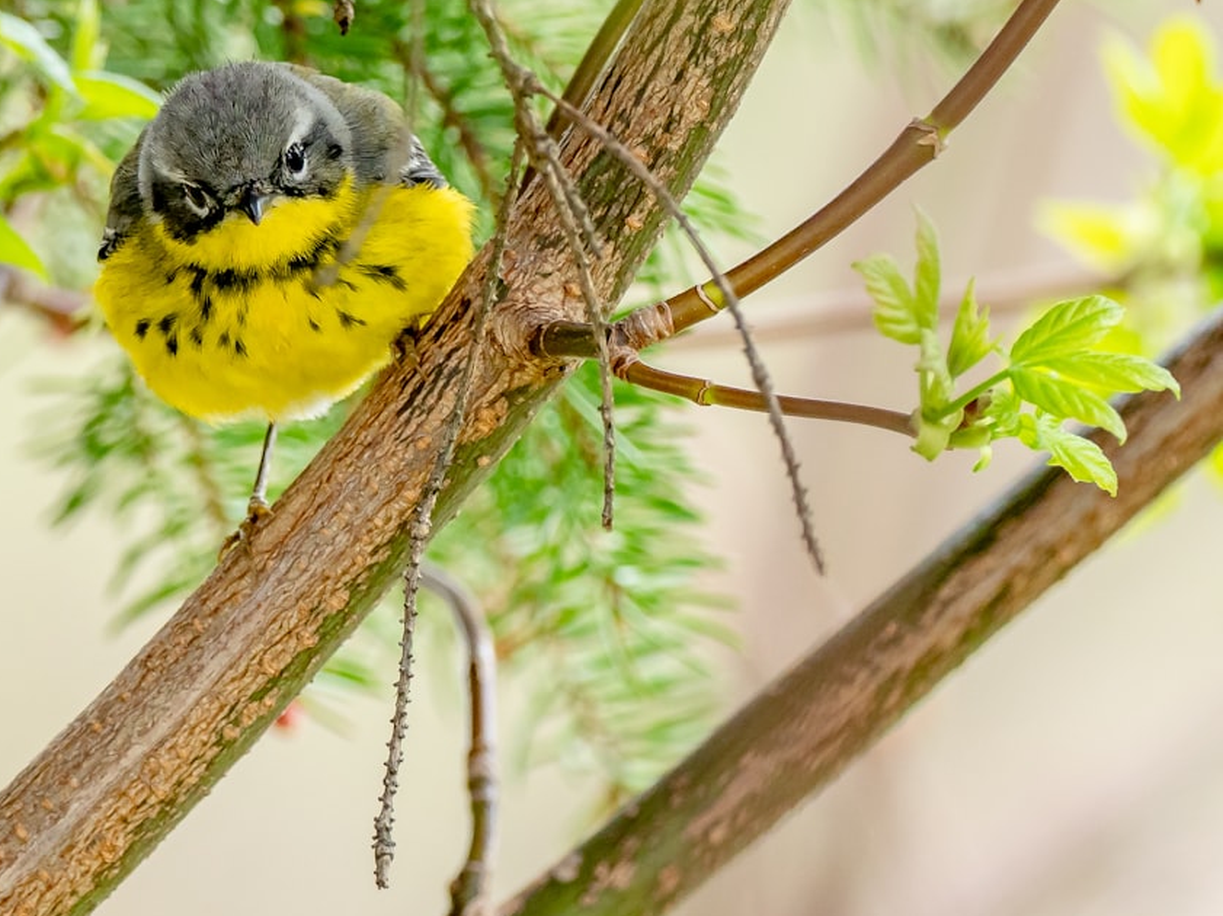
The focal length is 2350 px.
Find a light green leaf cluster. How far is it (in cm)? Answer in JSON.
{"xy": [1021, 372], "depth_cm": 33.4}
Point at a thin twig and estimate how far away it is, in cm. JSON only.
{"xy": [425, 515], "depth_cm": 32.1}
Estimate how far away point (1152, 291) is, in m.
0.532
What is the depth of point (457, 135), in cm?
47.7
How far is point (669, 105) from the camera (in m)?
0.341
